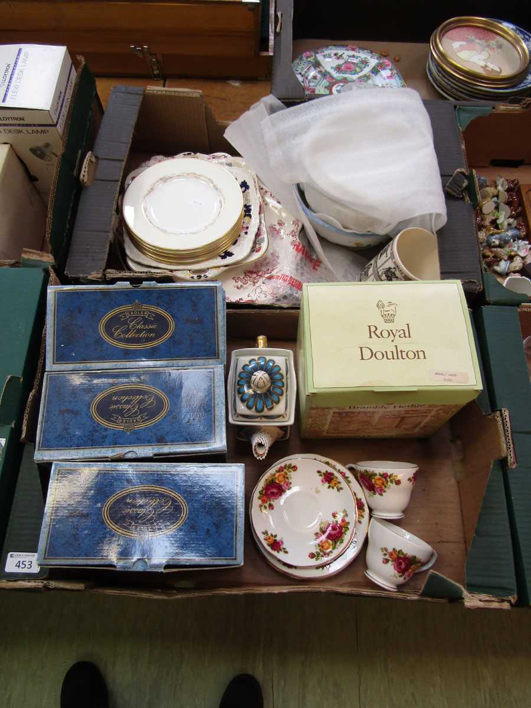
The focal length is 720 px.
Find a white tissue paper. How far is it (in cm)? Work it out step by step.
Location: (348, 156)
Endpoints: (229, 127), (439, 180)
Apparent span = sqrt((439 - 229)^2 + (180 - 127)^2) = 217 px
True span: about 32.1 cm
Depth = focal length * true span / apparent span = 720 * 32.1 / 217 = 106.5 cm
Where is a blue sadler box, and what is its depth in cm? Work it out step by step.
Location: (143, 516)
Endpoints: (43, 517), (242, 514)
Apparent span = sqrt((242 - 43)^2 + (517 - 514)^2) = 199 px
True span: about 23.1 cm
Depth = focal length * true span / apparent span = 720 * 23.1 / 199 = 83.6 cm
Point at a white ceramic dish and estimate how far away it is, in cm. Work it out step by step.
Location: (230, 252)
Endpoints: (148, 266), (258, 212)
Apparent span = sqrt((258 - 148)^2 + (266 - 212)^2) = 123 px
True span: about 18.2 cm
Depth = focal length * true span / apparent span = 720 * 18.2 / 123 = 106.5 cm
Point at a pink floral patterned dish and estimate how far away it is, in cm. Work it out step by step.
Location: (353, 544)
Endpoints: (304, 579), (349, 471)
Apparent span = sqrt((349 - 304)^2 + (579 - 471)^2) = 117 px
True span: about 15.9 cm
Depth = focal length * true span / apparent span = 720 * 15.9 / 117 = 97.8 cm
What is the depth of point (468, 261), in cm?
102.5
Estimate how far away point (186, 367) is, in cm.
90.1
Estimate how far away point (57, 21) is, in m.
1.230
